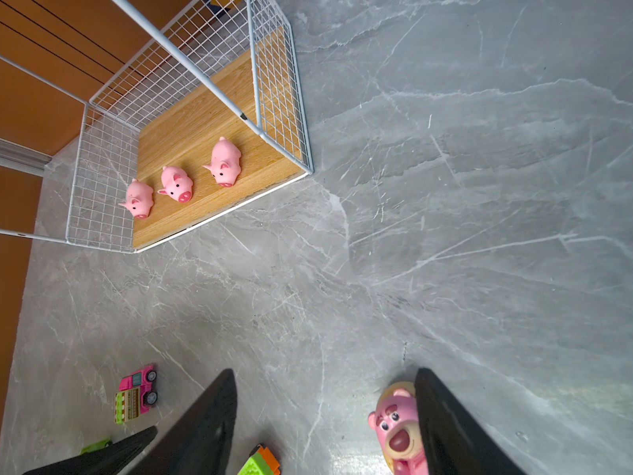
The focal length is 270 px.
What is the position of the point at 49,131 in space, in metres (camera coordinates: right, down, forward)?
(-0.619, -0.231, 0.632)

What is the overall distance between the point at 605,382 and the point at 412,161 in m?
0.179

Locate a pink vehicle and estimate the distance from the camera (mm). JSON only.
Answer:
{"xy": [137, 393], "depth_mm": 317}

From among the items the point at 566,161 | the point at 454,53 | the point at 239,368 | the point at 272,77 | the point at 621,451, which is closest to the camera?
the point at 621,451

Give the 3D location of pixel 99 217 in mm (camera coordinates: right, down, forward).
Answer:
(-381, -33, 481)

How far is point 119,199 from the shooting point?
1.508 ft

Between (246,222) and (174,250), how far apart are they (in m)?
0.126

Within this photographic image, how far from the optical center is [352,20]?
0.924 ft

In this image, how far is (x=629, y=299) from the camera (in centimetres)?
15.0

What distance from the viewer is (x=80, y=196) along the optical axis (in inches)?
21.06

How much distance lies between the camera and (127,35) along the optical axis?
459mm

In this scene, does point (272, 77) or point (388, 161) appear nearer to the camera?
point (388, 161)

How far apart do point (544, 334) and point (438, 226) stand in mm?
91

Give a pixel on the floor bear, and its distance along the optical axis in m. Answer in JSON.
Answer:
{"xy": [396, 428], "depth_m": 0.168}

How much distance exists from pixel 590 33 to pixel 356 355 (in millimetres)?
280

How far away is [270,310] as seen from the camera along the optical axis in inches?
10.68

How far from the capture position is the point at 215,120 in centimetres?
34.8

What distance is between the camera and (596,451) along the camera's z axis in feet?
0.485

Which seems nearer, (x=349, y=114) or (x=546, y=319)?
(x=546, y=319)
